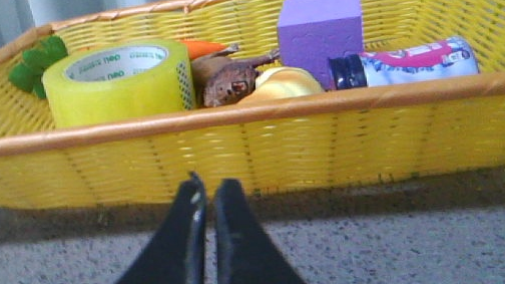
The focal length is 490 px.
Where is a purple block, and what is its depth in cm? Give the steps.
Position in the image: (318, 26)
Endpoints: (280, 46), (361, 36)
Span in the image = √((361 − 280)² + (46 − 36)²) = 82 px
True span ≈ 5.8 cm
Depth = focal length × true span ÷ span in the image = 490 × 5.8 ÷ 82 = 34.7 cm
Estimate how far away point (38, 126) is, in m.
0.40
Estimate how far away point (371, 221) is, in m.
0.25
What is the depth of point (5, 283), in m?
0.25
